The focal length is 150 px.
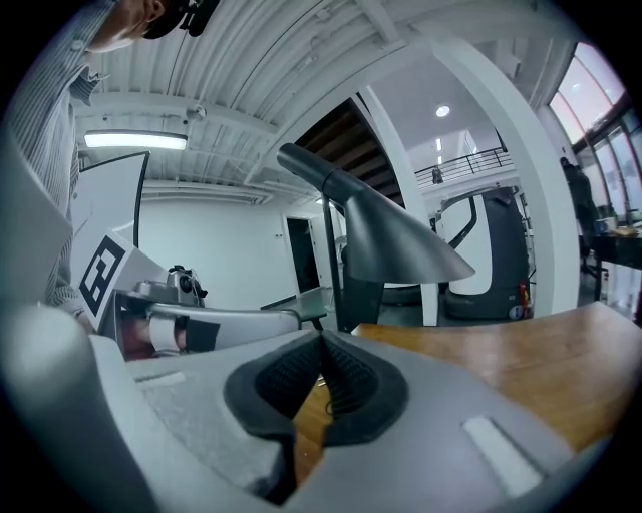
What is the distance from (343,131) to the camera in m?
1.73

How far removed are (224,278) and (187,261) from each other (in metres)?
0.73

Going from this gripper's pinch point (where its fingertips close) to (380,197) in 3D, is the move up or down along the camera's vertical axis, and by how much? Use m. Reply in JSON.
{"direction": "up", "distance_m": 0.122}

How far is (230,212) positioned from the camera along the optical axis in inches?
108.28

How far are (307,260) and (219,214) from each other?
93.92 inches

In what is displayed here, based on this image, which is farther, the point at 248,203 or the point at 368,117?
the point at 248,203

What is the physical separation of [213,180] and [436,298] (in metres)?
3.74

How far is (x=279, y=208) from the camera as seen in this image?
3.63 meters

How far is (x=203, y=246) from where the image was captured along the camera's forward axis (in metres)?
2.32

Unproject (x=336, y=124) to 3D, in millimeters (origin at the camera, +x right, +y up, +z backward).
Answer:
(185, 1690, -1587)

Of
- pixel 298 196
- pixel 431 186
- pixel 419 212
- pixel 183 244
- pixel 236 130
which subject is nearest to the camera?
pixel 419 212

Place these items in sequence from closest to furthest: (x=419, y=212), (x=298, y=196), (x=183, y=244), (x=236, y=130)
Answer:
1. (x=419, y=212)
2. (x=236, y=130)
3. (x=183, y=244)
4. (x=298, y=196)

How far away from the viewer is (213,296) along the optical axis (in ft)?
7.63

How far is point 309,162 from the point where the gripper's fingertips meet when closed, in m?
0.21

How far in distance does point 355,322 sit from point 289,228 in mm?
3178

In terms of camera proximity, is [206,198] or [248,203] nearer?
[206,198]

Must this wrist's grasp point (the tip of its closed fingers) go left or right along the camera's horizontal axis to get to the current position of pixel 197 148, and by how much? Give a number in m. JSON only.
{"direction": "left", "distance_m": 1.756}

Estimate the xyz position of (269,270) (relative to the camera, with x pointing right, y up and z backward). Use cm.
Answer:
(-116.6, -31.0, -324.6)

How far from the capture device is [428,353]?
0.35 meters

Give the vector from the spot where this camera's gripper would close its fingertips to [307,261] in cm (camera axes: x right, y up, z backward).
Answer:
(-38.9, -8.2, -397.6)

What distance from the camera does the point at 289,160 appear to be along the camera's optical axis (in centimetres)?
21.9

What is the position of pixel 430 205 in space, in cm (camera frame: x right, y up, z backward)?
(488.9, 226.1, -579.9)

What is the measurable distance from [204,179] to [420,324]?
3892 mm

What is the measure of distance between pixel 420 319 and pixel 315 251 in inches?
127.63

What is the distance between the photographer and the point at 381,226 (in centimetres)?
15.0

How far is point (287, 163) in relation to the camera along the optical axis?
0.733 feet

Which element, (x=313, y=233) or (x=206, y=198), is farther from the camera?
(x=313, y=233)
